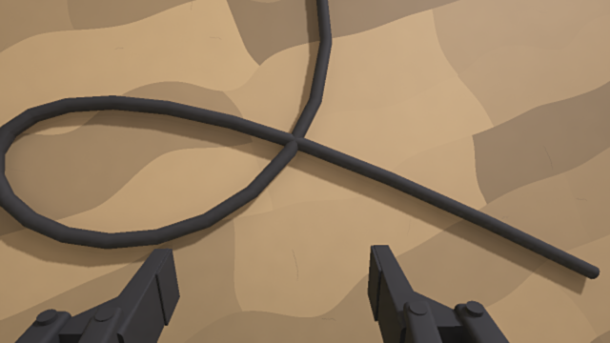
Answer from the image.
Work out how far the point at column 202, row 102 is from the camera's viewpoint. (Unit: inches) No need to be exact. 7
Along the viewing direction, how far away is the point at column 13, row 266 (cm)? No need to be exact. 15
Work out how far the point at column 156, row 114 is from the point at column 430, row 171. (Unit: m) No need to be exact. 0.14
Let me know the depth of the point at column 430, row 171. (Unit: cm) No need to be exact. 19
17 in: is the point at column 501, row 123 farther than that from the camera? No.
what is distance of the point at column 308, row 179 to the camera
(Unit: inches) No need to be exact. 7
